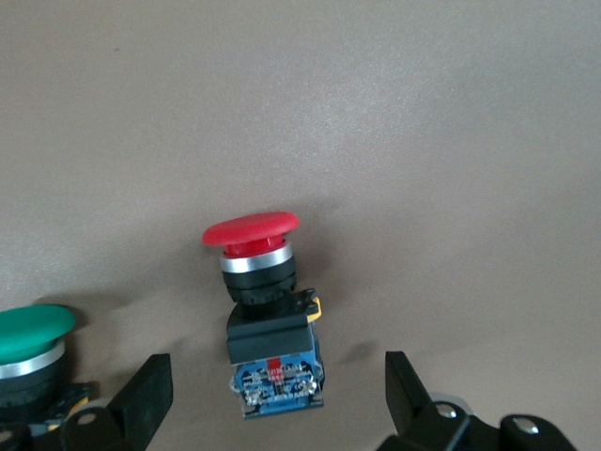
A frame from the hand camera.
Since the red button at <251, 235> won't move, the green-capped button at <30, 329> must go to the right in the image to meet it.
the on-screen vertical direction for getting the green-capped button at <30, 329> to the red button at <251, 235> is up
